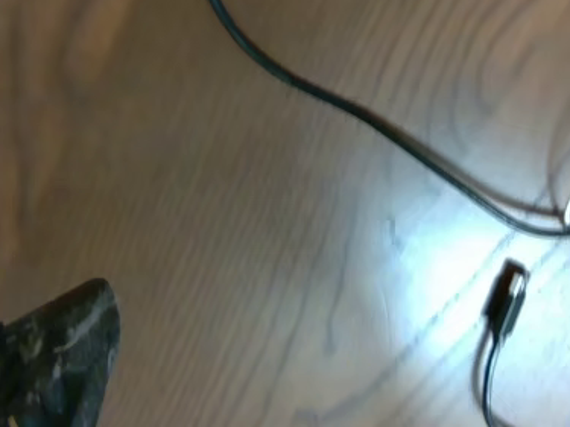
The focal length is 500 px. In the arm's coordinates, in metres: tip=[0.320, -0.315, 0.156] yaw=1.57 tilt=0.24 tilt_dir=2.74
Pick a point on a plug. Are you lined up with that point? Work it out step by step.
Plug: at (506, 297)
Where the gripper would land: (313, 155)
Error right in the image: about 0.112 m
Error up in the image: about -0.086 m
Image right, in the arm's axes = (cos(yaw), sin(yaw)) = (cos(1.57), sin(1.57)) = (0.001, 1.000)
Image up, in the arm's axes = (-sin(yaw), cos(yaw)) = (-1.000, 0.001)
Move = error right * image right + error up * image up = 0.112 * (0.001, 1.000) + (-0.086) * (-1.000, 0.001) = (0.086, 0.112) m
Target = tip + move = (0.320, -0.315) + (0.086, 0.112) = (0.406, -0.203) m
Distance to move = sqrt(0.086^2 + 0.112^2) = 0.141 m
Lined up (within 0.02 m)? 0.141 >= 0.02, so no
